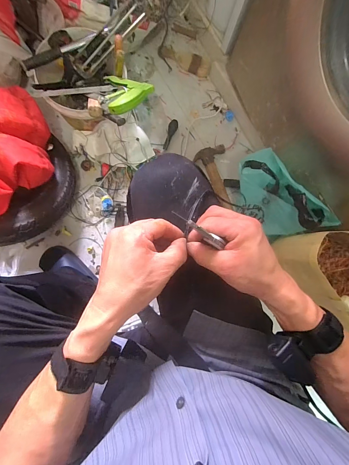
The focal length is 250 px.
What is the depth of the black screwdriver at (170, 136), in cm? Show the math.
Opposite edges: (174, 119), (166, 150)
Physical span across the line of sight ≈ 10.5 cm
Span in the image = √((174 - 166)² + (150 - 119)²) = 32 px
Depth = focal length × physical span / span in the image = 250 × 10.5 / 32 = 82.0 cm
